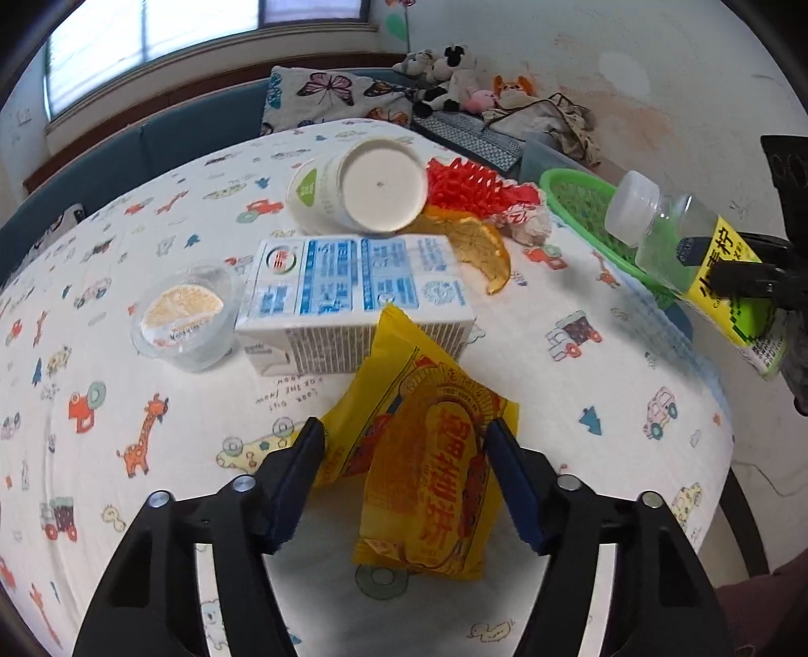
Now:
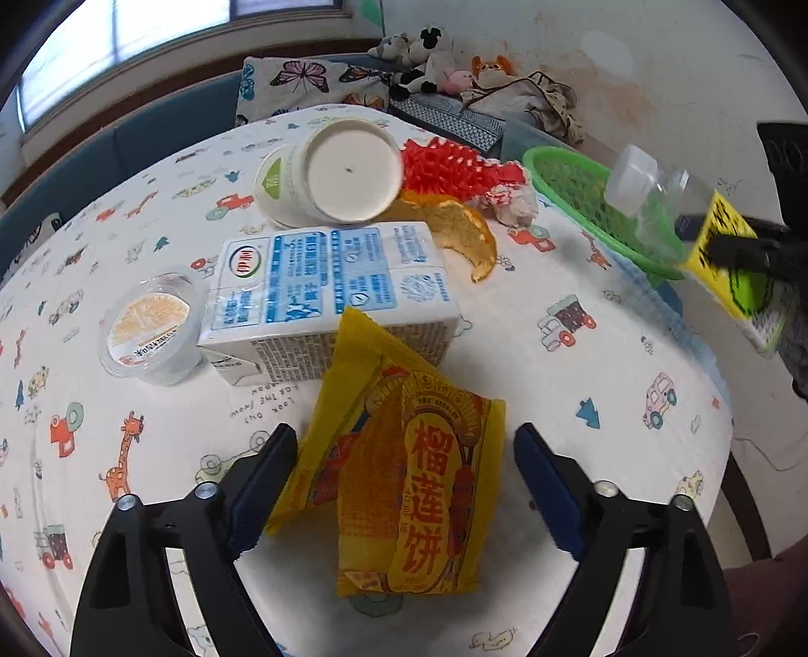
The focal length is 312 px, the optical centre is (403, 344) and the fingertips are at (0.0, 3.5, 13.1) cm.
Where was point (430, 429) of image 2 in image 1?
[450, 416]
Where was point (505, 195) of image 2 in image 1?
[521, 215]
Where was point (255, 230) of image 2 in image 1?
[285, 234]
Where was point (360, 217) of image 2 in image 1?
[388, 228]
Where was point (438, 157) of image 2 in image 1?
[460, 177]
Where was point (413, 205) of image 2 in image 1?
[436, 220]
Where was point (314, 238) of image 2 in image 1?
[345, 244]
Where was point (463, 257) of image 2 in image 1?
[479, 272]
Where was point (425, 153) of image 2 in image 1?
[448, 172]
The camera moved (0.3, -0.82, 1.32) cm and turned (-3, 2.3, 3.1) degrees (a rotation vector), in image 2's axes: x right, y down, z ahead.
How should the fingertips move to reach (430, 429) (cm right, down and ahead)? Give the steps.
Same point in image 1: (450, 416)
Lens distortion: small
Corrected for the turn = (450, 416) rotated by (3, -2.3, -3.1) degrees = (440, 396)
Disparity in y = 396 − 429 = -33 px
Pixels from centre = 396 − 344 = 52 px
Depth = (focal length × move down − pixels from centre × move ahead) / disparity = (312 × (-0.82) − 52 × 1.32) / (-33) = (-255.84 − 68.64) / (-33) = -324.48 / (-33) = 9.8 cm
Right of the camera = (x − centre x) × depth / focal length = (430 − 403) × 9.8 / 312 = 0.8 cm
Down from the camera = (y − centre y) × depth / focal length = (429 − 344) × 9.8 / 312 = 2.7 cm
From the fingertips = (right, down, depth) − fingertips = (0.8, 2.7, 9.8) − (0.0, 3.5, 13.1) = (0.8, -0.8, -3.3) cm
Between the fingers? maybe
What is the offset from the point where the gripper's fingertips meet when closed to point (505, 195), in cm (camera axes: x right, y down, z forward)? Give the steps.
Same point in image 1: (521, 215)
Lens distortion: too large to triangulate
Depth ≈ 20.0 cm
Right of the camera ≈ 7.5 cm
Down from the camera ≈ -10.8 cm
From the fingertips = (right, down, depth) − fingertips = (7.5, -10.8, 20.0) − (0.0, 3.5, 13.1) = (7.5, -14.3, 6.9) cm
Between the fingers? no
